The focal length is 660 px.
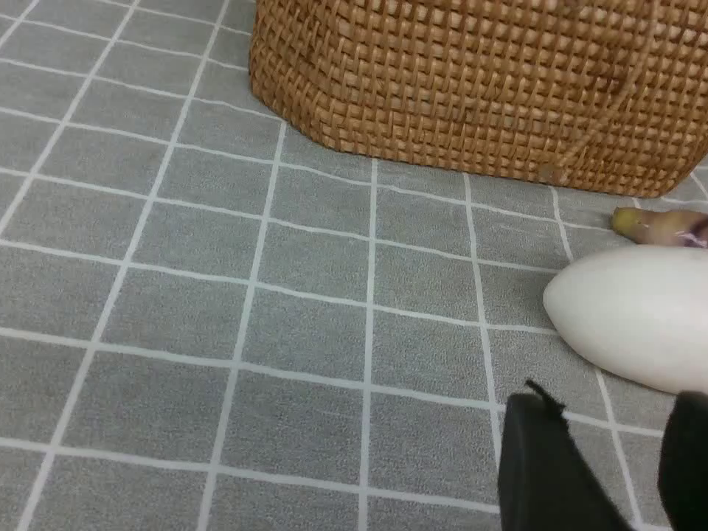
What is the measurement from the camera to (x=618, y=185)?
347mm

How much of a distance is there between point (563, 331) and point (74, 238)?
0.198 m

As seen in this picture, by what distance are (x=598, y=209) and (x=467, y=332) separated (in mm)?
122

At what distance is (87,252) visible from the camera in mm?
254

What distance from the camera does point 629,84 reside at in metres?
0.302

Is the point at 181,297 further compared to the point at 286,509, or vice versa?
the point at 181,297

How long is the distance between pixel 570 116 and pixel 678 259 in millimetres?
89

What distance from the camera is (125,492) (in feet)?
0.645

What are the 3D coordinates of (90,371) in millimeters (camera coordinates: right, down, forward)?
(-87, 35, 221)

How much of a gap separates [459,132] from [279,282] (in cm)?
12.1

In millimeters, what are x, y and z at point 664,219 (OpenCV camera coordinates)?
(149, -22, 322)

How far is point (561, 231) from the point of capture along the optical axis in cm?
32.6

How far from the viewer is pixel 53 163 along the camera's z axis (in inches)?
11.11

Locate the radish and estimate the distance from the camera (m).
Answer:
[686, 324], 0.248 m

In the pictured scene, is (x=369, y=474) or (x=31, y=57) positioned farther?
(x=31, y=57)

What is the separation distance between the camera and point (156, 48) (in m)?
0.356

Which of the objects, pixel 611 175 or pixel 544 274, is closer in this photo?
pixel 544 274

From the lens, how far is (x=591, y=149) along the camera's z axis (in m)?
0.330
